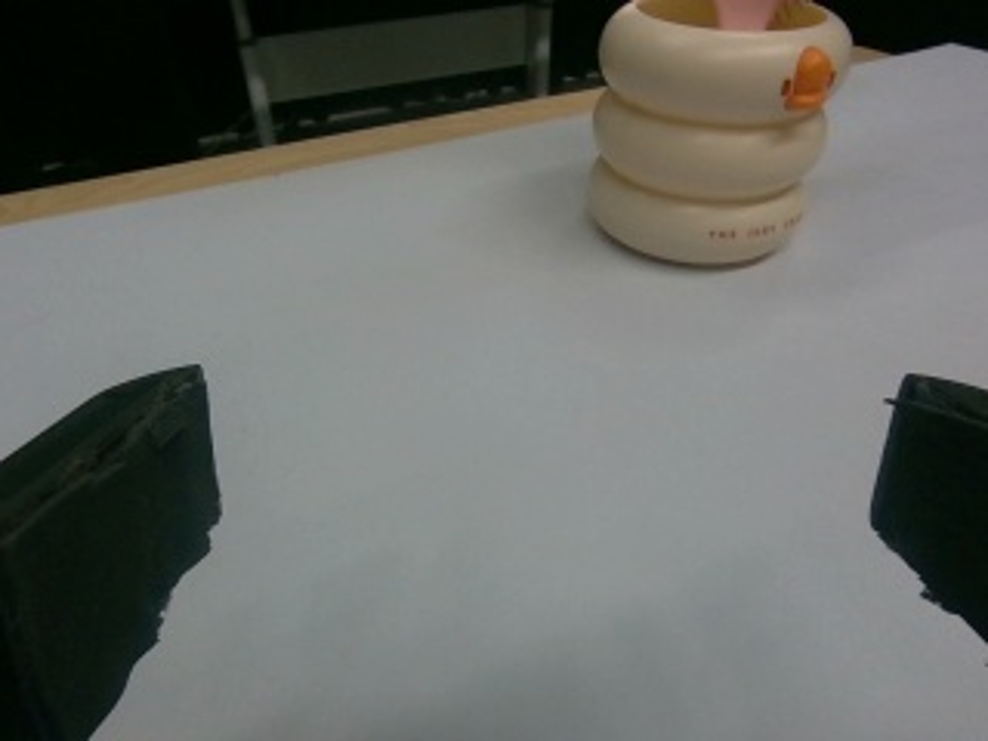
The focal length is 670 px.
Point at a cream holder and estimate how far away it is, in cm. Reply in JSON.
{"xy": [711, 125], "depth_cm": 26.7}
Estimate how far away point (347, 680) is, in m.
0.166
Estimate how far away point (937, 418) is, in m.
0.077
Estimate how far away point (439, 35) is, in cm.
170.1
